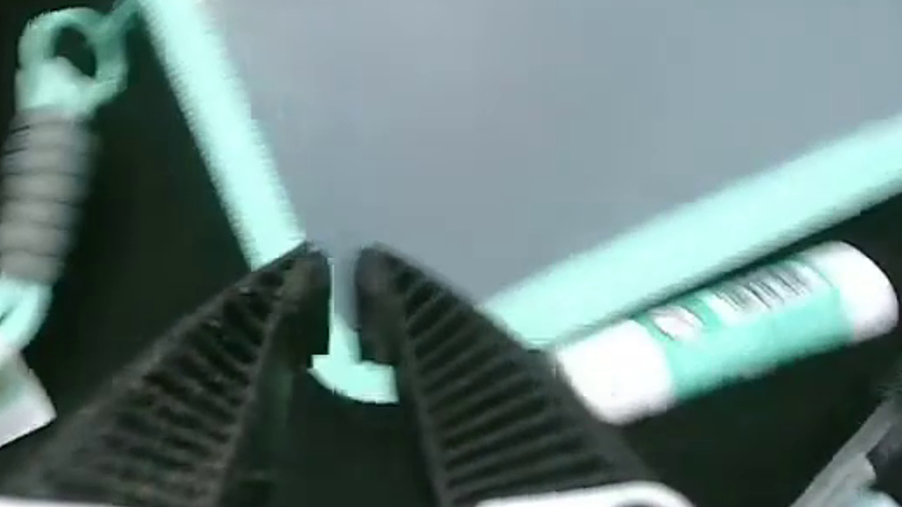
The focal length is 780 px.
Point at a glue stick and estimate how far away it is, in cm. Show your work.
Pixel: (823, 300)
Opposite edges: (712, 287), (744, 378)
Span in pixels = √((744 − 712)² + (378 − 287)²) = 96 px
Actual span ≈ 2.1 cm
Depth = focal length × actual span ÷ span in pixels = 780 × 2.1 ÷ 96 = 17.1 cm
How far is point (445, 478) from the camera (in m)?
0.083
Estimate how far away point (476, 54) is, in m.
0.205
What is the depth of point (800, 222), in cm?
19.3
